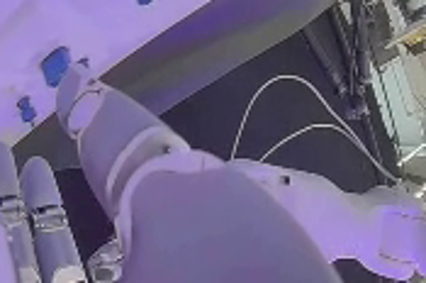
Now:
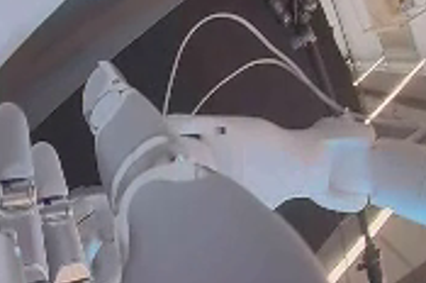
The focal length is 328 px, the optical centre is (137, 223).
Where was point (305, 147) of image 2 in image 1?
[359, 210]
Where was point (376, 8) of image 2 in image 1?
[421, 92]
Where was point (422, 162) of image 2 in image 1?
out of view
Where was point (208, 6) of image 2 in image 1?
[276, 67]
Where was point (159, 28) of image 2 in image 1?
[223, 83]
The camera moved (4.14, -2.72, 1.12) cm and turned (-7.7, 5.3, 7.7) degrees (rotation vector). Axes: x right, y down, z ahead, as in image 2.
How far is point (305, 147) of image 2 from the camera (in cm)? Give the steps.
Match in image 1: (359, 210)
Lens distortion: too large to triangulate
Depth ≈ 42.9 cm
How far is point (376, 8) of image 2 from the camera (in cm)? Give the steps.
Match in image 1: (421, 92)
Lens distortion: too large to triangulate
Depth ≈ 241.4 cm
